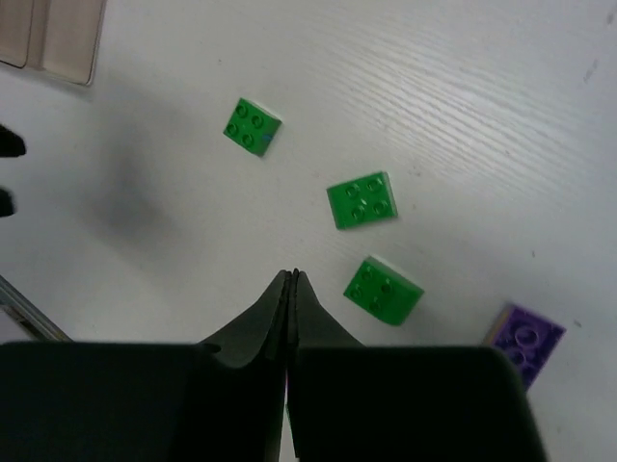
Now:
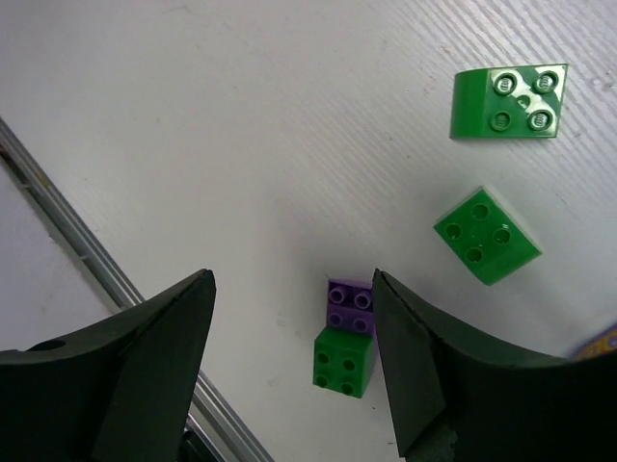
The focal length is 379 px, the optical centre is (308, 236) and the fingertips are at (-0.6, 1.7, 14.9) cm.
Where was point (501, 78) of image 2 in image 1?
[348, 189]
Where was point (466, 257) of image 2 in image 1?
[369, 308]
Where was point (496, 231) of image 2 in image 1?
[380, 286]
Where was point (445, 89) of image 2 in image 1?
[324, 199]
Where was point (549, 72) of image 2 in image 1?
[373, 179]
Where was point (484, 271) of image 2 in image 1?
[386, 316]
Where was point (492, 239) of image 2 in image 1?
[380, 292]
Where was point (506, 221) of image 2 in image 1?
[386, 276]
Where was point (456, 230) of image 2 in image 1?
[356, 291]
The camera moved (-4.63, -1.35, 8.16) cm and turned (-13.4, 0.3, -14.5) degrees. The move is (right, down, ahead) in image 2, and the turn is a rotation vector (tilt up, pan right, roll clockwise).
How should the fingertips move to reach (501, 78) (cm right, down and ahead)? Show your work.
Match in image 1: (348, 189)
Lens distortion: small
With the camera's turn undone = (348, 189) rotated by (13.4, -0.3, 14.5) degrees = (371, 108)
Shift in x = 371 - 501 = -130 px
Pixels from centre = 371 - 308 = 63 px
Depth = (focal length * move right - pixels from centre * move ahead) / shift = (379 * (-4.63) - 63 * 8.16) / (-130) = (-1754.77 - 514.08) / (-130) = -2268.85 / (-130) = 17.5 cm
Right of the camera ≈ 9.1 cm
Down from the camera ≈ -7.4 cm
Offset = (right, down, depth) - fingertips = (9.1, -7.4, 17.5) - (-0.6, 1.7, 14.9) = (9.7, -9.1, 2.6) cm
Between the fingers? no
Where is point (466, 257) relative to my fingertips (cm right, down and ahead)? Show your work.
Match in image 1: (369, 308)
Lens distortion: small
With the camera's turn undone = (369, 308) rotated by (13.4, -0.3, 14.5) degrees = (357, 232)
Shift in x = 357 - 466 = -109 px
Pixels from centre = 357 - 308 = 49 px
Depth = (focal length * move right - pixels from centre * move ahead) / shift = (379 * (-4.63) - 49 * 8.16) / (-109) = (-1754.77 - 399.84) / (-109) = -2154.61 / (-109) = 19.8 cm
Right of the camera = (x - centre x) * depth / focal length = (466 - 308) * 19.8 / 379 = 8.3 cm
Down from the camera = (y - centre y) * depth / focal length = (257 - 236) * 19.8 / 379 = 1.1 cm
Offset = (right, down, depth) - fingertips = (8.3, 1.1, 19.8) - (-0.6, 1.7, 14.9) = (8.9, -0.6, 4.9) cm
Between the fingers? no
